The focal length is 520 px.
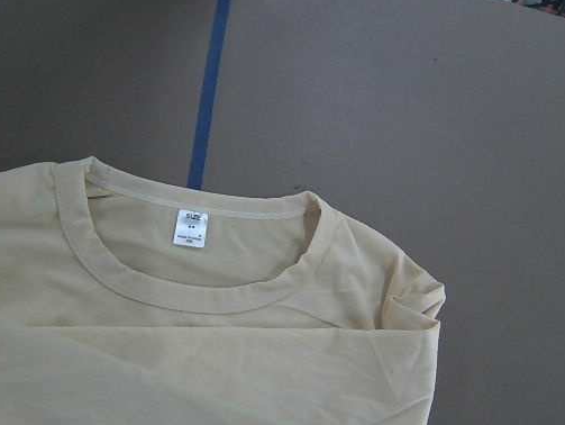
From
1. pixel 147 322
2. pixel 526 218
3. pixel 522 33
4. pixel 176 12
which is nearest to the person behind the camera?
pixel 147 322

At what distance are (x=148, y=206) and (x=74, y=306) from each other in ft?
0.260

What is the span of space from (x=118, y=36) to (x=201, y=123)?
0.284 feet

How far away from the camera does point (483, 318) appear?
40.2 centimetres

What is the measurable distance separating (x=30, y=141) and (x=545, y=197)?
1.327 ft

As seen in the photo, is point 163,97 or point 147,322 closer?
point 147,322

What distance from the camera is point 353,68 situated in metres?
0.427

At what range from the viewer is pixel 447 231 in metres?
0.413

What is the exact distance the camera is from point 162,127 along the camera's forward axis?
38.0 cm

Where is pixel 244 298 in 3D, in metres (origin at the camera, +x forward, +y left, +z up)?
(0.366, 0.026, -0.060)

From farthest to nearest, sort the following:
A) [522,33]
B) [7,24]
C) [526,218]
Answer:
[522,33] > [526,218] > [7,24]

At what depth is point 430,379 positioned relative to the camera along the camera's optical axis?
1.142 ft

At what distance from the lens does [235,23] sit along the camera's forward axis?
41.2 cm

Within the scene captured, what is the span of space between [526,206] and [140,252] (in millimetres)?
313

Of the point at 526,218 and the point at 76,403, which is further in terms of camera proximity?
the point at 526,218

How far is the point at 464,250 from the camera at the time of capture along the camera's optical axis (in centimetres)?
41.2

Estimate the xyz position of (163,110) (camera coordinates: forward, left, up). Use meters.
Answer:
(0.383, 0.086, 0.073)

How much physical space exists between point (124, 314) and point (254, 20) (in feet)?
0.795

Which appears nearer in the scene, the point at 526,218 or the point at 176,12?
the point at 176,12

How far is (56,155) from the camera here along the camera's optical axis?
36.0 centimetres

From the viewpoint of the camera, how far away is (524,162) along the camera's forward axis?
44.4 cm

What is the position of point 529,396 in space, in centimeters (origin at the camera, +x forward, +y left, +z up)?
(39.5, -19.2, -14.3)

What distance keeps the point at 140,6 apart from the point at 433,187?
0.868 ft
